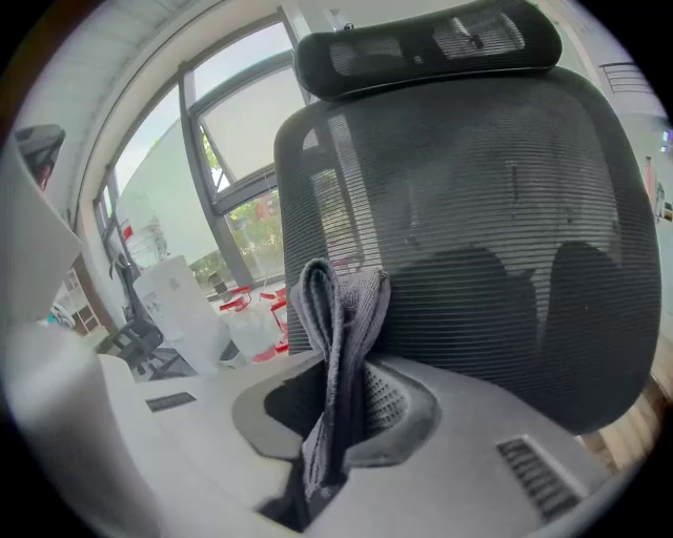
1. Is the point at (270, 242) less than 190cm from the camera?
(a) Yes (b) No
a
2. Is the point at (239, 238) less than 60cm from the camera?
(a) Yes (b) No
b
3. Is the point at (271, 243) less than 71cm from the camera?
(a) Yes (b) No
b
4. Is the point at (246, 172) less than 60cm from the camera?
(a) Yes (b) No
b
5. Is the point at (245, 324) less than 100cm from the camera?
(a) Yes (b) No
a
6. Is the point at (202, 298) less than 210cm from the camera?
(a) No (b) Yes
b
